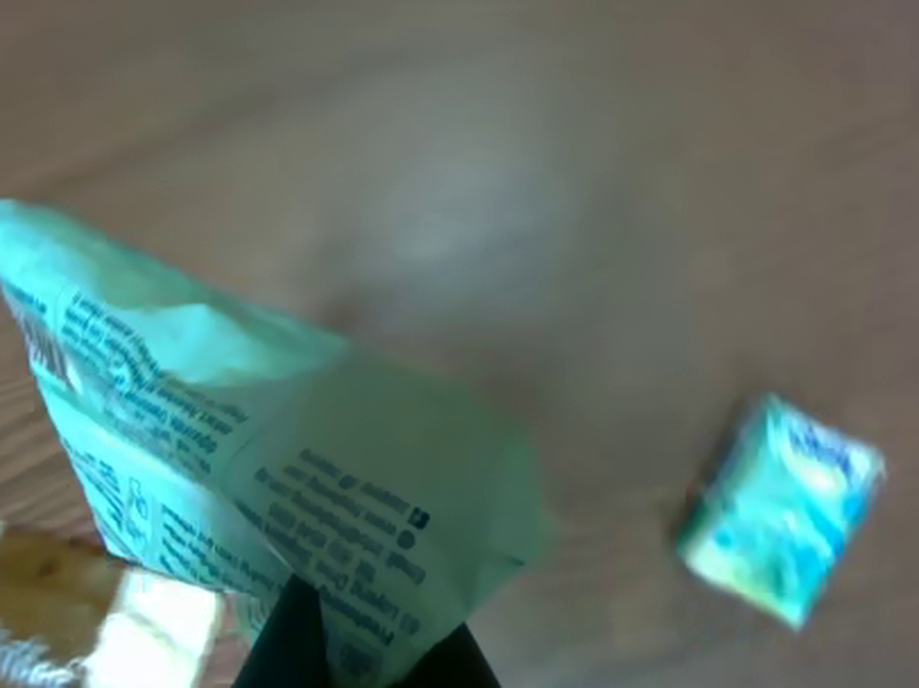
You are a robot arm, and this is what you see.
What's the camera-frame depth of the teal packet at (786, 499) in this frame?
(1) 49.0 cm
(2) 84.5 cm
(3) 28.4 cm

(3)

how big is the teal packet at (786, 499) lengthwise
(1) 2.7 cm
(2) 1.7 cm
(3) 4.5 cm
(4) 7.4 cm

(4)

